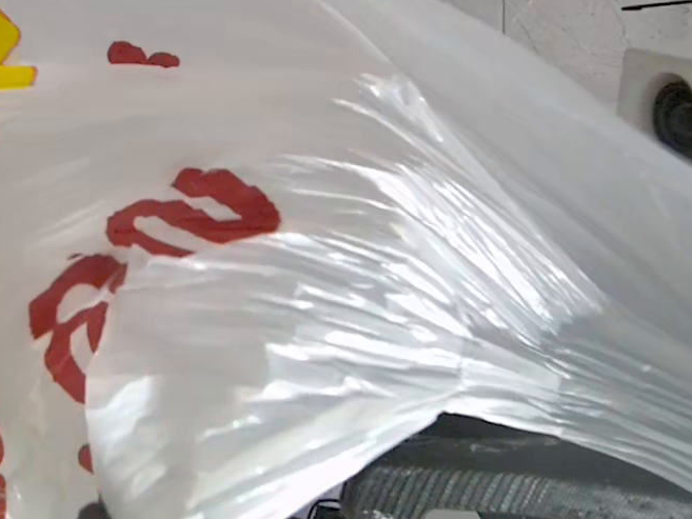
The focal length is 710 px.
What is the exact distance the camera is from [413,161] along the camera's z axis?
0.387ft

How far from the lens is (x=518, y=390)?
12.7 centimetres

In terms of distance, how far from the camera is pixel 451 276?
120 millimetres

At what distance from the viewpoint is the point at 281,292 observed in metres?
0.105

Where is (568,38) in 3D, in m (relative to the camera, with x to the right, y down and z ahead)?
(0.203, -0.206, 0.760)

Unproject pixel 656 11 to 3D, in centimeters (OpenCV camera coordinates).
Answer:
(26.8, -21.8, 73.6)

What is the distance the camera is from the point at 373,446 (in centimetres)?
10.7

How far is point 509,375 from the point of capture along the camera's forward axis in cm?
12.5

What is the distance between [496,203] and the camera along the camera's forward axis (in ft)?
0.407

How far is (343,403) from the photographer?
0.105 metres

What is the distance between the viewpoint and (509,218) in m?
0.125
